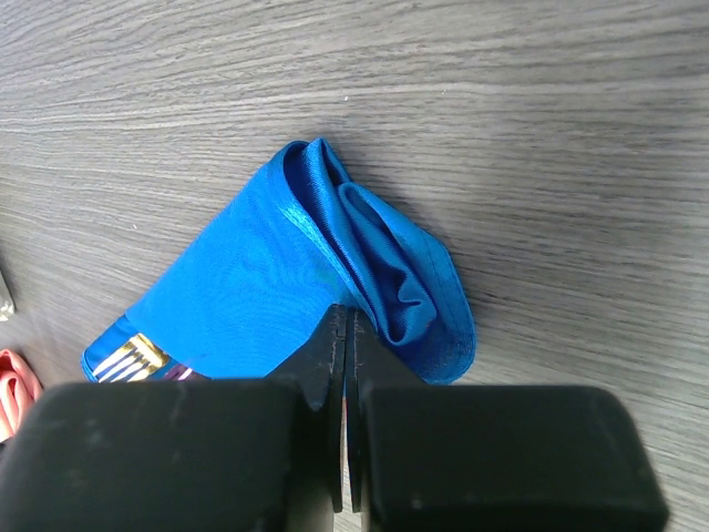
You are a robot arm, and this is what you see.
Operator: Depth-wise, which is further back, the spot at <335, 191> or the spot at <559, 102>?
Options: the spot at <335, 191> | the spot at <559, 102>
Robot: the spot at <335, 191>
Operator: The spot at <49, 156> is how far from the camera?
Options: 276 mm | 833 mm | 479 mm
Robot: 276 mm
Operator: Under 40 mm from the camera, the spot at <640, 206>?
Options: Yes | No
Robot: No
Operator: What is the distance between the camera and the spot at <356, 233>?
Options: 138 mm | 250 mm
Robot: 138 mm
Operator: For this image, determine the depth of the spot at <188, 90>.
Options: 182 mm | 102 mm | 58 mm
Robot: 182 mm
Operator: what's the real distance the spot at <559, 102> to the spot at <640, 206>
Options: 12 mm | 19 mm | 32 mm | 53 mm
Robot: 32 mm
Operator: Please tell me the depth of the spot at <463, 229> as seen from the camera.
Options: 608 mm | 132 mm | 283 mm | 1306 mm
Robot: 132 mm
